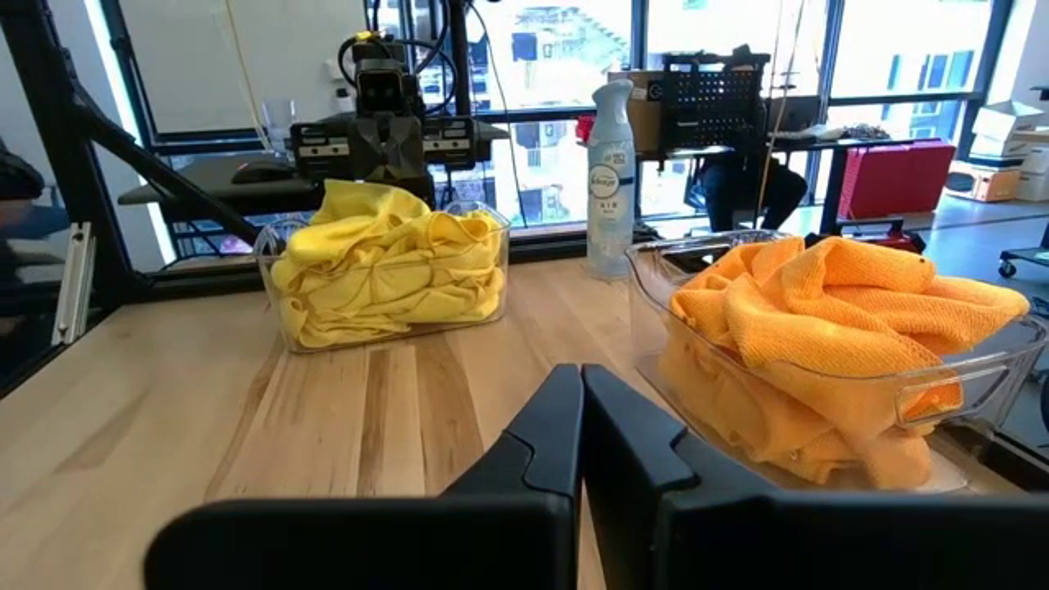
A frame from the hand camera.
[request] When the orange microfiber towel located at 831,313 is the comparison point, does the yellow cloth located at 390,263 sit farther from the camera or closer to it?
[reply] Farther
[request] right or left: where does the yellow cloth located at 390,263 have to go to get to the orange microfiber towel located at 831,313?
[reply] Right
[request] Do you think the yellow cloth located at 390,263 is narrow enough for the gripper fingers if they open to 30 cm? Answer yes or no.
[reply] Yes
